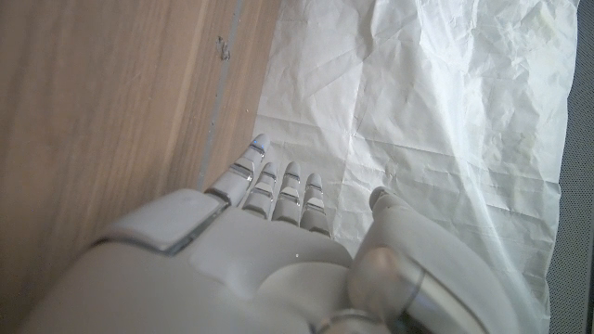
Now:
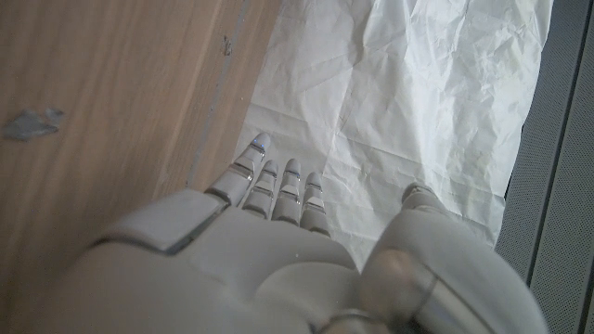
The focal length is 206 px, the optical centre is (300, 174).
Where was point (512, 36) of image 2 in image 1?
[540, 1]
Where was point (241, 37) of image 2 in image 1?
[240, 40]
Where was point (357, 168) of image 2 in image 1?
[380, 170]
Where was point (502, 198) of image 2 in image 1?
[556, 184]
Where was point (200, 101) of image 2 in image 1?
[197, 114]
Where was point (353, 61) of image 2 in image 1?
[362, 55]
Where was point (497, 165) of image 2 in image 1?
[545, 147]
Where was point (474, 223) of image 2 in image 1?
[526, 216]
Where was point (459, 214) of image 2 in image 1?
[505, 209]
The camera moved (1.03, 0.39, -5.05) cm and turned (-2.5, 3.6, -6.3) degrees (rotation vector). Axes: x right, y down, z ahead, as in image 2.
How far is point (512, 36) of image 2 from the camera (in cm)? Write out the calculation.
Same point in image 1: (540, 1)
Lens distortion: small, but non-square pixels can throw off triangulation
Depth ≈ 66.9 cm
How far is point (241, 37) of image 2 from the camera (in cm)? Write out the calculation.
Same point in image 1: (240, 40)
Lens distortion: small, but non-square pixels can throw off triangulation
Depth ≈ 33.9 cm
